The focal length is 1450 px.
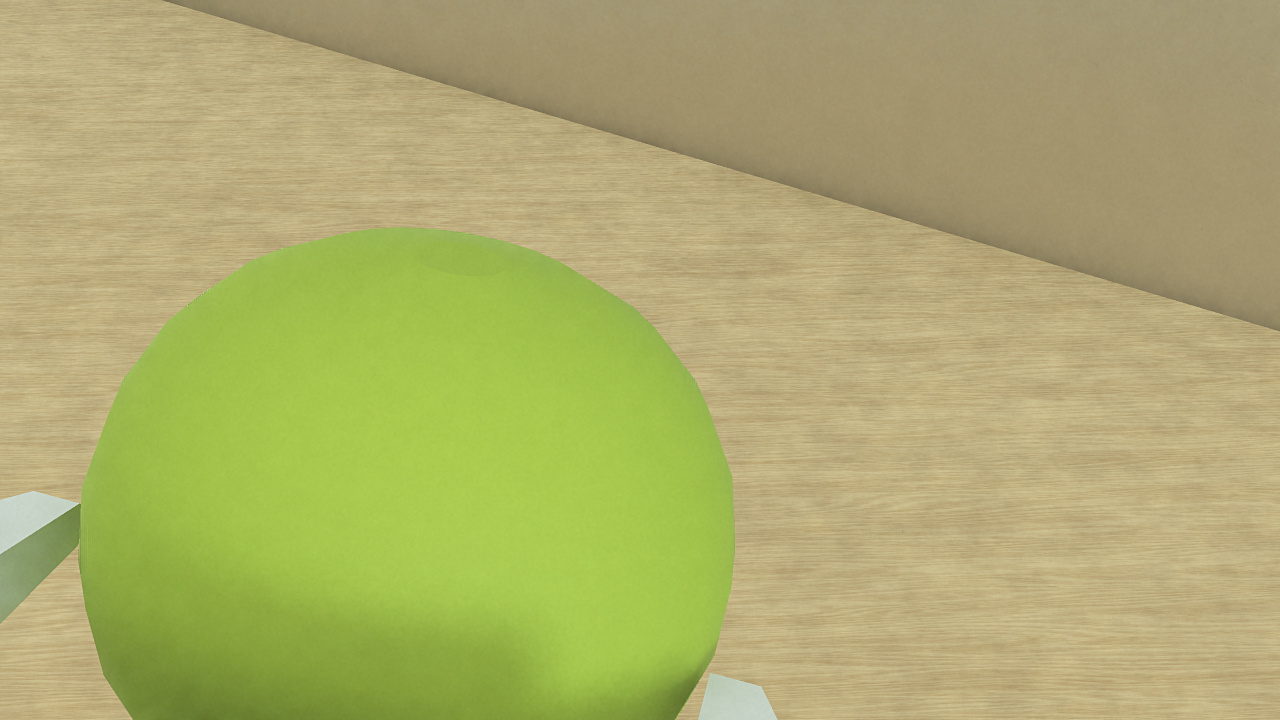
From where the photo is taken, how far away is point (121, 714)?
5.140 feet

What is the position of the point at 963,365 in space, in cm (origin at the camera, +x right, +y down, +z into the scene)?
(47.3, 0.8, 212.6)

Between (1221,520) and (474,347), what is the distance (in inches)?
73.58

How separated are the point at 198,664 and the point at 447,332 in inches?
1.67

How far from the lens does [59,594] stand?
1.715 meters

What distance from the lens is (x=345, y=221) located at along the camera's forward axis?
2.451 m

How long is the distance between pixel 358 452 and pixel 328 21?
300.9 centimetres

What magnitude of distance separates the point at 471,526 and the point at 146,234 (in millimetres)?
2410

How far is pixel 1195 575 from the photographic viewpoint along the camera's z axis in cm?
176.6

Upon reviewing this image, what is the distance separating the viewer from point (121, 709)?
1.572 meters

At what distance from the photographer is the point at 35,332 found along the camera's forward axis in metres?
2.166

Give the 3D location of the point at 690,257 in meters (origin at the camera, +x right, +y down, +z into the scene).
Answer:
(0.082, -0.167, 2.368)

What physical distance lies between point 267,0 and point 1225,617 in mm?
2275

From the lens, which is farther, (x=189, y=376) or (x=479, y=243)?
(x=479, y=243)

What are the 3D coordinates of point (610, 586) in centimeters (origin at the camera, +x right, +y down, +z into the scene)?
(-0.3, 2.4, 15.2)

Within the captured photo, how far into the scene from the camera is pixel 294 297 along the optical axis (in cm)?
15.9

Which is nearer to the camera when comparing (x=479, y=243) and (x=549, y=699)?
(x=549, y=699)

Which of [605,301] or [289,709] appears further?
[605,301]

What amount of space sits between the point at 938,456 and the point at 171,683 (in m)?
1.856

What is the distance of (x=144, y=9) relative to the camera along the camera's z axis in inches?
126.55

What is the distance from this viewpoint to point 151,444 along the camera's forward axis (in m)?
0.154
